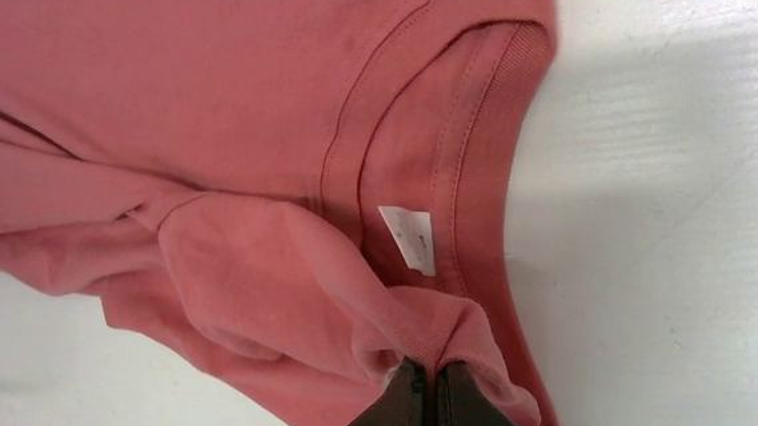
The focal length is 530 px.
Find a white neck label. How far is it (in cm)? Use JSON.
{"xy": [408, 240], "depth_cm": 20.1}
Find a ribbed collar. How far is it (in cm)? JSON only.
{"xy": [473, 163], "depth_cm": 19.1}
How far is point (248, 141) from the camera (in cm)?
23.6
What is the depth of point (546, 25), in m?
0.169
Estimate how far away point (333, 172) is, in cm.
21.8
